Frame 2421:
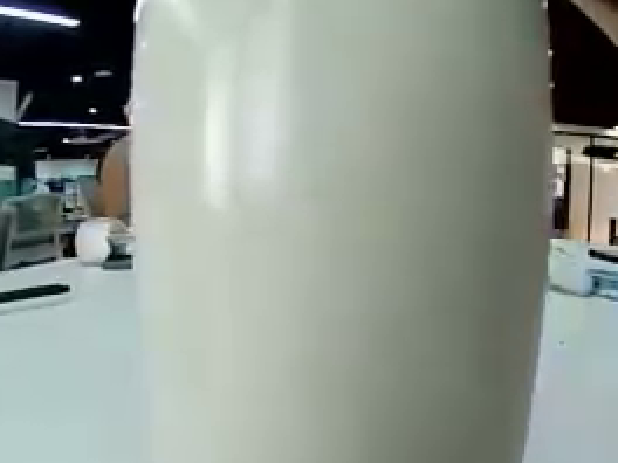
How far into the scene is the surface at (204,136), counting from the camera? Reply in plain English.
It's 5.8 cm away.
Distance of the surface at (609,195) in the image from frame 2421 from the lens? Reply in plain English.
485.3 cm.
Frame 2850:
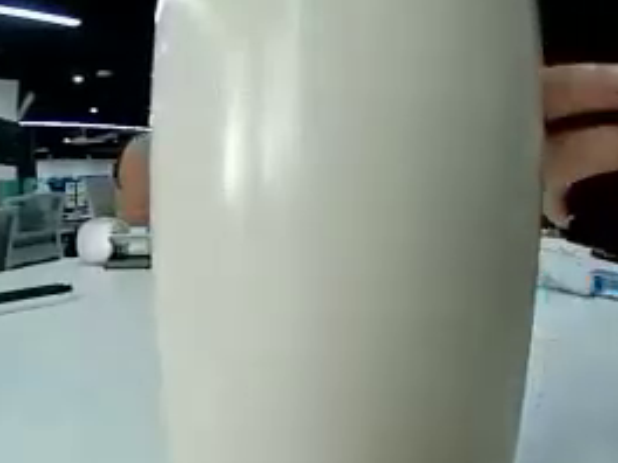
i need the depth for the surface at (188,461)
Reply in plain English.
The camera is 6.8 cm from the surface at (188,461).
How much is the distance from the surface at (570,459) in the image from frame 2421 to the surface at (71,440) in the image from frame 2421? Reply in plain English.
Somewhere around 21.5 cm.
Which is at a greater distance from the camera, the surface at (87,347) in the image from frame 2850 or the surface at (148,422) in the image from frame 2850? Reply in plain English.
Probably the surface at (87,347) in the image from frame 2850.
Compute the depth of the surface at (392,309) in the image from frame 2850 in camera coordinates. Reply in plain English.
5.6 cm, roughly.
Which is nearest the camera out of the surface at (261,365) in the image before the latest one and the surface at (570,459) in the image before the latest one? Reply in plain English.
The surface at (261,365) in the image before the latest one.
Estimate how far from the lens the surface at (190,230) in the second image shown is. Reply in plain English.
Around 6.6 cm.
